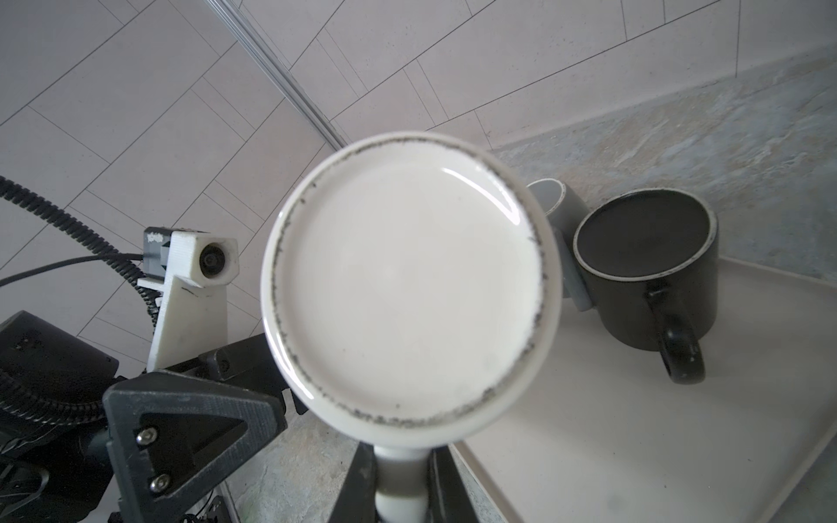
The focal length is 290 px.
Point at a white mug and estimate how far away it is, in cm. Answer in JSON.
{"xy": [411, 267], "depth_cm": 6.6}
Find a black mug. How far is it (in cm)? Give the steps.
Pixel: (646, 240)
Edge pixels: (644, 349), (646, 188)
Size in the image = √((646 − 644)² + (349 − 188)²) = 161 px
Actual size ≈ 12.0 cm
Distance from the camera = focal length × actual size / size in the image = 290 × 12.0 / 161 = 21.6 cm
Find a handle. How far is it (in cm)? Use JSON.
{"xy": [681, 354], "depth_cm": 17.5}
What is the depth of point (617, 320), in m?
0.236
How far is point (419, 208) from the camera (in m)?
0.068
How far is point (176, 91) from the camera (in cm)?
60.4
